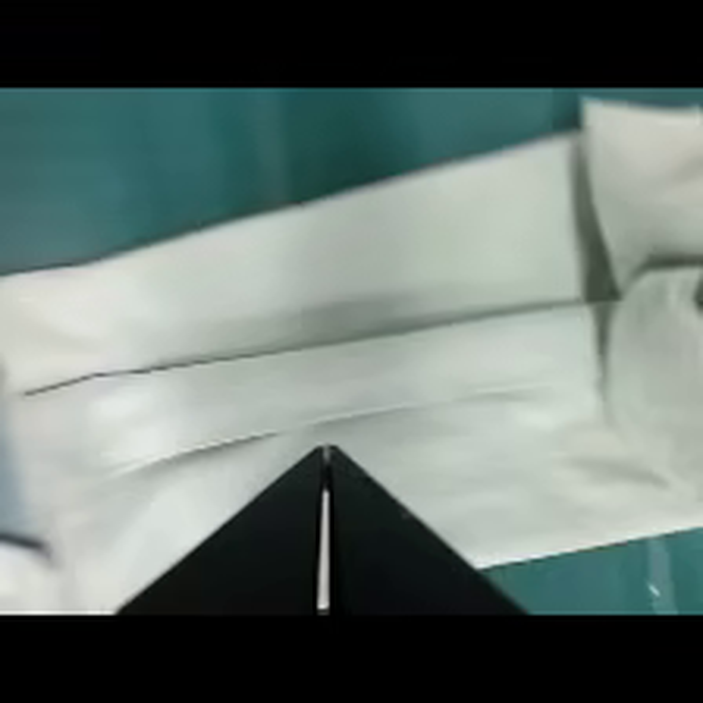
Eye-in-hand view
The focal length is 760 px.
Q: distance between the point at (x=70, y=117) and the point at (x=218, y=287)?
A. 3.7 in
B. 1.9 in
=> A.
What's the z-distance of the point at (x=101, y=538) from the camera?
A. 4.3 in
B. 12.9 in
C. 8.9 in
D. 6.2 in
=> B.
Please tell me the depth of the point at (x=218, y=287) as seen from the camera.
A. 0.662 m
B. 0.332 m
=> B.
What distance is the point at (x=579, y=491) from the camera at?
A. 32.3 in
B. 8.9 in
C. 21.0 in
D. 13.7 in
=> D.
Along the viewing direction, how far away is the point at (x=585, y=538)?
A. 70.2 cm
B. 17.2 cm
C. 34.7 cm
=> C.
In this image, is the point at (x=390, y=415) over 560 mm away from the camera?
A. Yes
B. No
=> B.
